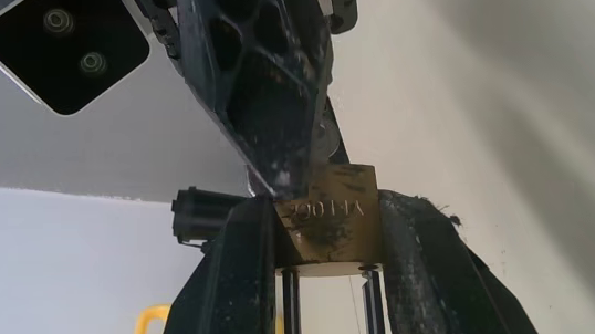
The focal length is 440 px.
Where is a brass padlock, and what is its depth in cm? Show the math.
Location: (333, 226)
Edges: (328, 165), (330, 274)
Span in the image = √((330 - 328)² + (274 - 165)²) = 109 px
True span ≈ 2.4 cm
Depth = focal length × true span / span in the image = 440 × 2.4 / 109 = 9.7 cm
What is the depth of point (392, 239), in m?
0.085
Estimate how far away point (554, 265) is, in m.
0.161
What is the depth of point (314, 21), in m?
0.076
